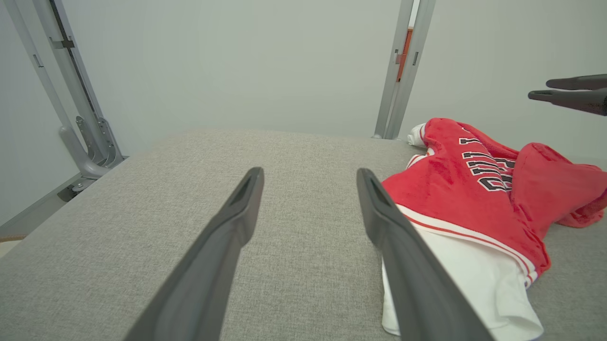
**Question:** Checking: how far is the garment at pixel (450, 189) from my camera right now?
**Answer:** roughly 10.9in

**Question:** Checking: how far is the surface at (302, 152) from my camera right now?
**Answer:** roughly 15.2in

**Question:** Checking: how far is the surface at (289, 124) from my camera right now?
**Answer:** roughly 30.6in

